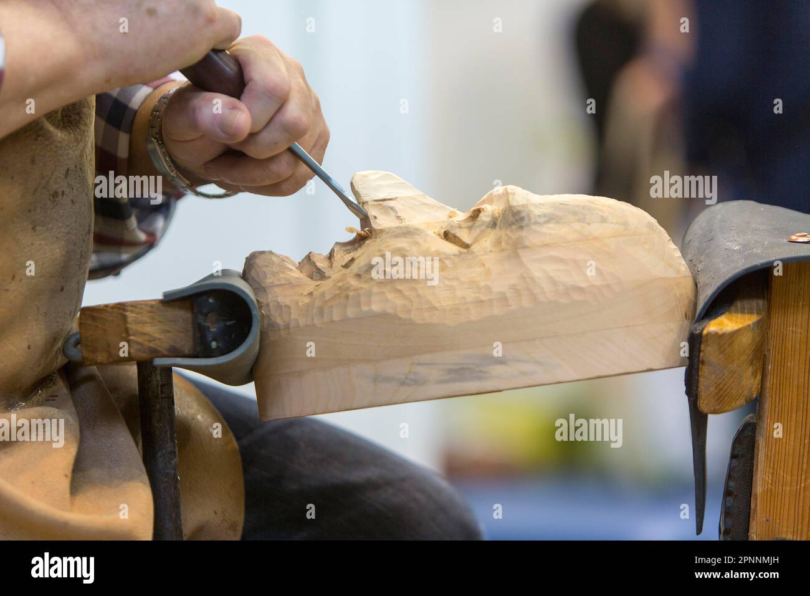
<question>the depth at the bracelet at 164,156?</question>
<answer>0.754 meters</answer>
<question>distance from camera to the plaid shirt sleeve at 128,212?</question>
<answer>0.833 meters</answer>
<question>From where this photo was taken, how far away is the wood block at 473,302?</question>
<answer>0.642 meters</answer>
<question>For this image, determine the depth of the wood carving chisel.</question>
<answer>0.670 meters</answer>
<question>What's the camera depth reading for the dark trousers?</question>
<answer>0.827 meters</answer>
